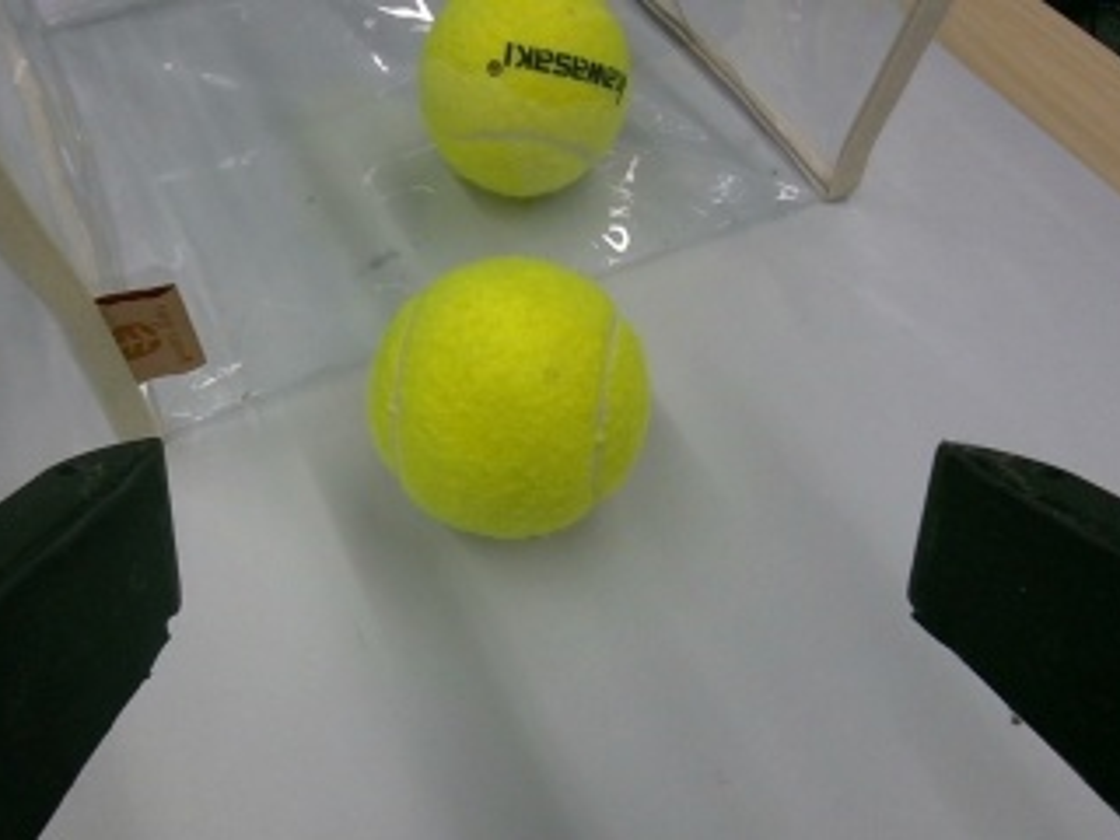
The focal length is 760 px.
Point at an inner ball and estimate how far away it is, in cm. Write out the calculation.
Location: (526, 85)
Edges: (421, 99), (628, 99)
Size in the image = 628 - 421 = 207 px
Real size ≈ 6.2 cm
Distance = focal length * real size / size in the image = 760 * 6.2 / 207 = 22.8 cm
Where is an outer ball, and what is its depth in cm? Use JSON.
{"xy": [509, 393], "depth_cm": 15.3}
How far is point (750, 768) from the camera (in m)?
0.176
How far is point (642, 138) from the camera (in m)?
0.278
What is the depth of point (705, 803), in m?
0.172
